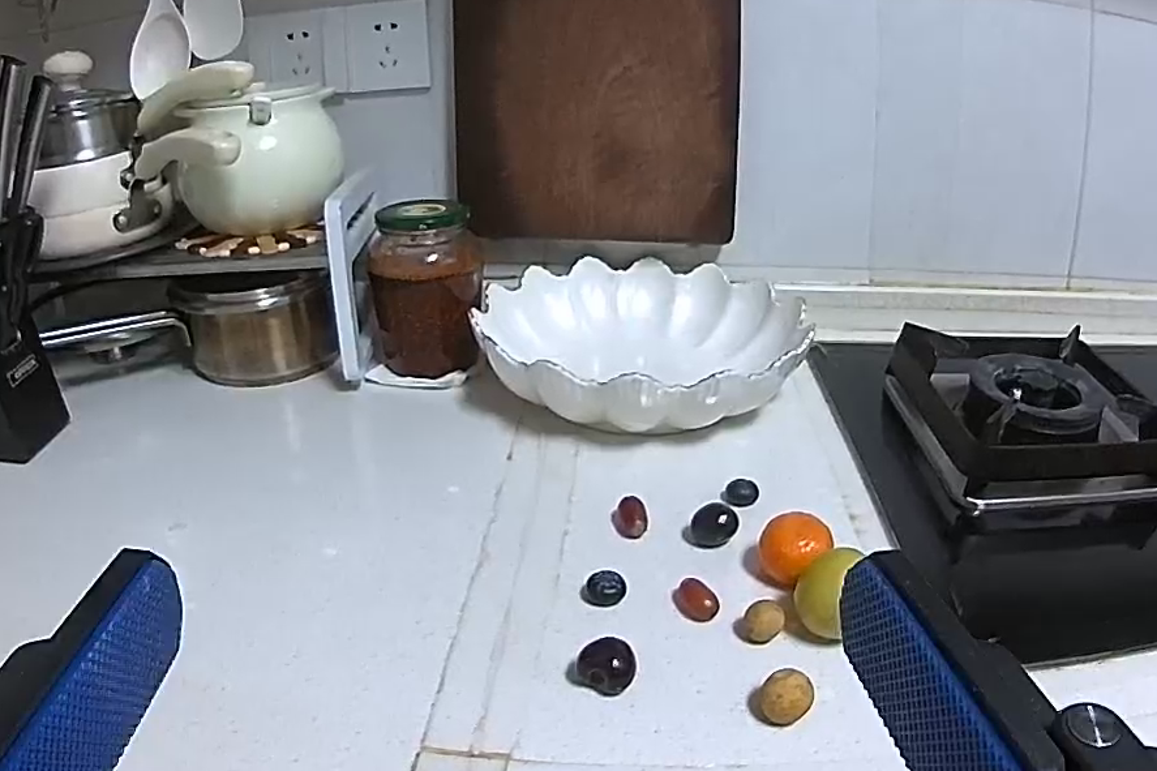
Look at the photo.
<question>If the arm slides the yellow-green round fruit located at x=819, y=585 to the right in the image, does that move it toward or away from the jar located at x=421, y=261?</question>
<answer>Away from.</answer>
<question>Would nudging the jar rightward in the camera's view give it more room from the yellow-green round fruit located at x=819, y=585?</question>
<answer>No.</answer>
